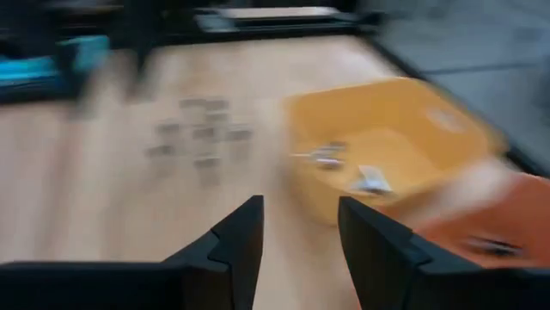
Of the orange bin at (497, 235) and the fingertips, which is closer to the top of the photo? The fingertips are nearer the top of the photo than the orange bin at (497, 235).
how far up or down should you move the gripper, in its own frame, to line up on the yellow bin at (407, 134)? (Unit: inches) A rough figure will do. It's 2 inches down.
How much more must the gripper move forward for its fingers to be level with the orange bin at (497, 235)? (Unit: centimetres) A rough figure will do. 14 centimetres ahead.
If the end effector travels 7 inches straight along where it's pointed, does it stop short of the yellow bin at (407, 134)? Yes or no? Yes
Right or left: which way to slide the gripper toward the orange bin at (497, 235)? Right, no doubt.
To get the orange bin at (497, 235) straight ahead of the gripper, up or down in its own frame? Move down.
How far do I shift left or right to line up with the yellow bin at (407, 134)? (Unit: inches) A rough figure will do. It comes to 7 inches right.
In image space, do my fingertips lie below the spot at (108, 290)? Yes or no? No.
